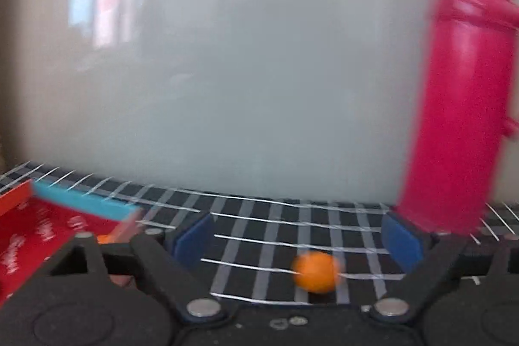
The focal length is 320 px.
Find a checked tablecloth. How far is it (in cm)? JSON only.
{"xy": [264, 226], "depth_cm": 38.0}
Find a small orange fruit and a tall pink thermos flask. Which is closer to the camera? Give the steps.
Small orange fruit: at (316, 271), depth: about 26.3 cm
Tall pink thermos flask: at (469, 93), depth: about 33.1 cm
Comparison: 26.3 < 33.1
Answer: small orange fruit
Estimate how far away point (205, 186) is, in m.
0.48
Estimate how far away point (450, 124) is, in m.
0.35
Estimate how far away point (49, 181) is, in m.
0.40
